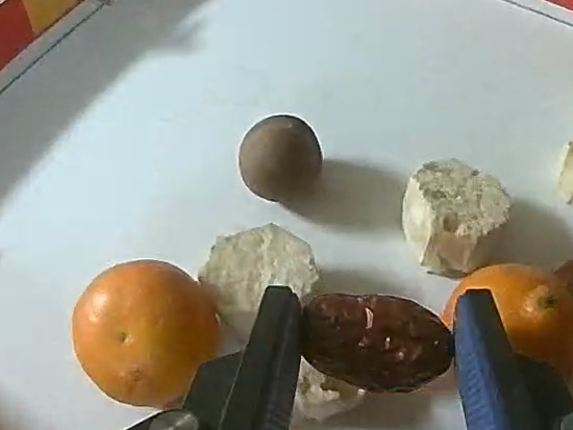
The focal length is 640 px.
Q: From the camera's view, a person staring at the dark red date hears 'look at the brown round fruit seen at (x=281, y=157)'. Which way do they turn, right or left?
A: left
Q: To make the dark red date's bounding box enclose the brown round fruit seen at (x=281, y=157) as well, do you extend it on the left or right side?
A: left
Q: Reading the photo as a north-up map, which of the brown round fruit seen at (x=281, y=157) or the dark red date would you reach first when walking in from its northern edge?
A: the brown round fruit
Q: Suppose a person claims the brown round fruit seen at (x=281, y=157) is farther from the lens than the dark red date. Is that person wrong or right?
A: right
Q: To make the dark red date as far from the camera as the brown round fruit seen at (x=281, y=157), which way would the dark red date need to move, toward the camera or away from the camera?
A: away from the camera
